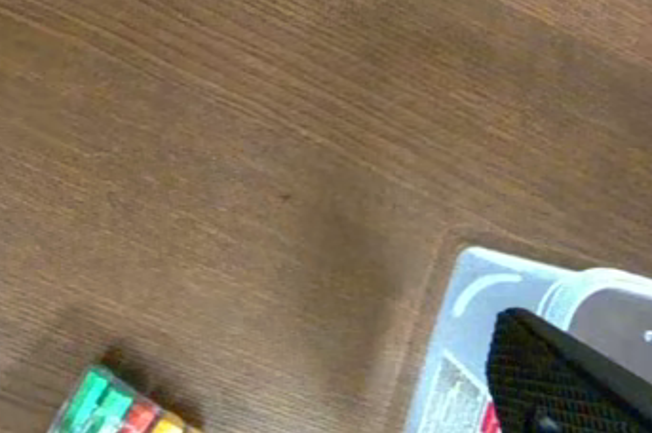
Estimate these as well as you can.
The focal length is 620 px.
What's the left-right and up-down distance between where the gripper is pointing and the white label located at <460, 430> (millimeters)? Write numbers in words.

Right by eighty-six millimetres / down by one hundred forty-two millimetres

Is the white label located at <460, 430> still farther away than 48 millimetres along the line the tool tip is pointing? Return a boolean.

True

